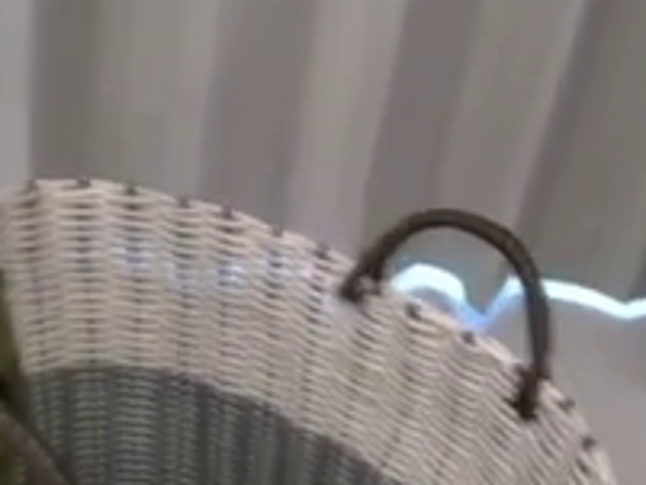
true distance pixel (535, 165) to pixel (615, 81) (metres): 0.14
distance pixel (242, 59) to pixel (448, 1) (metres): 0.25
sensor-to-pixel (242, 59) distance (metres): 1.27
camera range to pixel (448, 1) (metres): 1.24
pixel (387, 33) depth estimate (metres): 1.24
